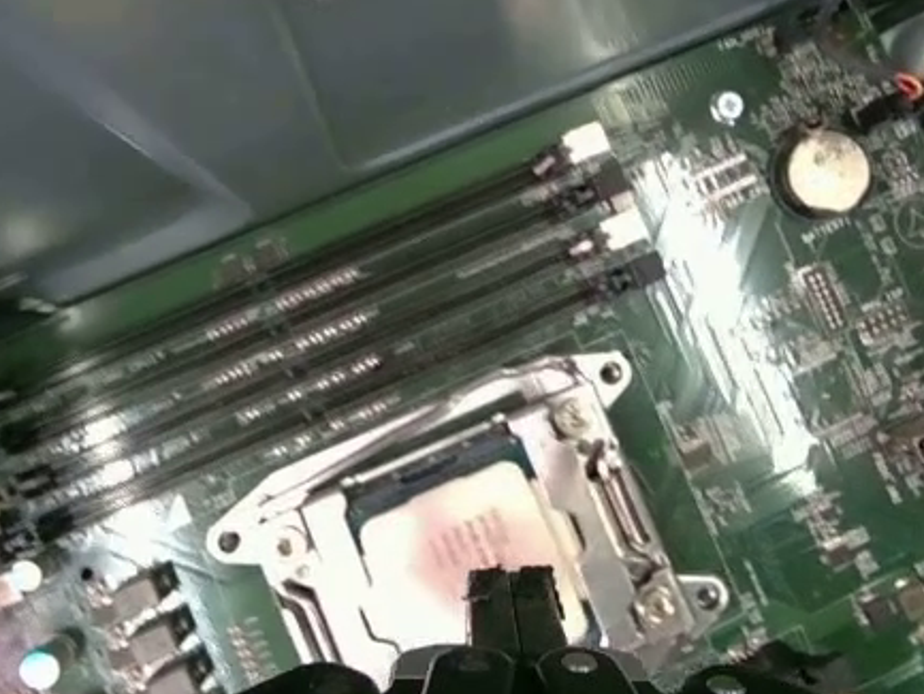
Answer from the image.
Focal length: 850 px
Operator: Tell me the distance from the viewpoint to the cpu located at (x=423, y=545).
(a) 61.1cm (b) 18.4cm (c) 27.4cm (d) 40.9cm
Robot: (b) 18.4cm
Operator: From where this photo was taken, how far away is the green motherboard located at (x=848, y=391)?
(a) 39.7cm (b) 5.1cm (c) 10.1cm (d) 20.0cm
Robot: (d) 20.0cm
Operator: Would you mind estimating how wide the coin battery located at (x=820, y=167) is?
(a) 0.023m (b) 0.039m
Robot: (a) 0.023m
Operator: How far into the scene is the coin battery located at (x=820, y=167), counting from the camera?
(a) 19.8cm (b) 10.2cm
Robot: (a) 19.8cm
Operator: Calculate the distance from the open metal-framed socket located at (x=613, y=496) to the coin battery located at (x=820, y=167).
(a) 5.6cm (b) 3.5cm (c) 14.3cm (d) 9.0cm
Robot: (d) 9.0cm
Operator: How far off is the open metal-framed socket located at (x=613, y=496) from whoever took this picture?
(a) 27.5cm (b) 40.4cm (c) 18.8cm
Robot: (c) 18.8cm
